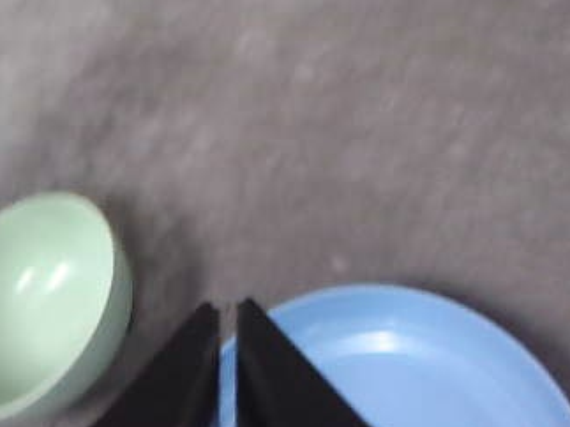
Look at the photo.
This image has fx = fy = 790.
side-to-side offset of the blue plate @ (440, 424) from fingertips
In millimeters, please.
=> Laterally, the blue plate @ (440, 424) lies away from the gripper tips by 95 mm right.
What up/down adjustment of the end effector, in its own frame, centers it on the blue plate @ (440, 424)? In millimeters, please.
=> In the end effector's frame, the vertical correction needed to align with the blue plate @ (440, 424) is 174 mm down.
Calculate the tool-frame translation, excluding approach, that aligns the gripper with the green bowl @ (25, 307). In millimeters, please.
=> The alignment correction needed for the green bowl @ (25, 307) in gripper coordinates is 127 mm left and 214 mm down.
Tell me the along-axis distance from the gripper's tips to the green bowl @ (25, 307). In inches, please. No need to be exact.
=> Ignoring sideways offset, the green bowl @ (25, 307) is ahead of the fingertips along the gripper's pointing direction by 13 in.
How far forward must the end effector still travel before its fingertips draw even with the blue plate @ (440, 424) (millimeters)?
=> The forward offset of the blue plate @ (440, 424) from the gripper's fingertips along the gripper's axis is 179 mm.
